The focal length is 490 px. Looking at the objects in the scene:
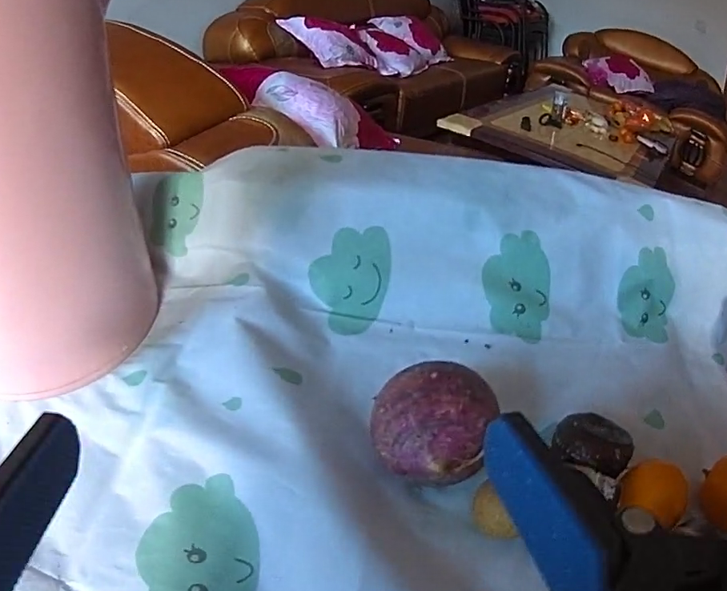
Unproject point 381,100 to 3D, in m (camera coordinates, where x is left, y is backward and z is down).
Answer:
(-0.101, -2.068, -0.863)

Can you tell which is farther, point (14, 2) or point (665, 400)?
point (665, 400)

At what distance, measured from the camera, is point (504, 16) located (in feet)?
11.01

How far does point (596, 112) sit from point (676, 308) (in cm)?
205.8

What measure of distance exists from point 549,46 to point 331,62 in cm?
275.1

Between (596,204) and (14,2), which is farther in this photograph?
(596,204)

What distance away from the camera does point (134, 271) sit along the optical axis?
237 mm

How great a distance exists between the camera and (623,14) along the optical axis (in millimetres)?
3228

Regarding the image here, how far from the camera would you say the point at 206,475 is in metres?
0.18

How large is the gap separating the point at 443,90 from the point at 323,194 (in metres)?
2.43

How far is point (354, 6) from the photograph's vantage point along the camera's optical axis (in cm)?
260.1

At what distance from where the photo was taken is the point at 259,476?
17.7 centimetres

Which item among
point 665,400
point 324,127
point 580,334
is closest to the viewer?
point 665,400

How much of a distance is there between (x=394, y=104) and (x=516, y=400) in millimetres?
2135

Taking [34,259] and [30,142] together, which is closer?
[30,142]

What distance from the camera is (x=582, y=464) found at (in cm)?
18.0

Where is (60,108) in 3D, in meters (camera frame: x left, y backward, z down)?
(0.119, -0.158, -0.076)

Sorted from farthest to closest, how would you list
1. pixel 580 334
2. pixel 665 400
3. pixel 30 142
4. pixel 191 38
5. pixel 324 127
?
1. pixel 191 38
2. pixel 324 127
3. pixel 580 334
4. pixel 665 400
5. pixel 30 142

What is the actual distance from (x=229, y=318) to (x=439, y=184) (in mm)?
144

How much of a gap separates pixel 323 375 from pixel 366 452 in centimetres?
4.8

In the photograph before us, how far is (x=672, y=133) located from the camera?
2.00 meters

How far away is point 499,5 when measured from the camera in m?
3.35

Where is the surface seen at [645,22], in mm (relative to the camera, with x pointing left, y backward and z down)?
(-2490, -3146, -2198)
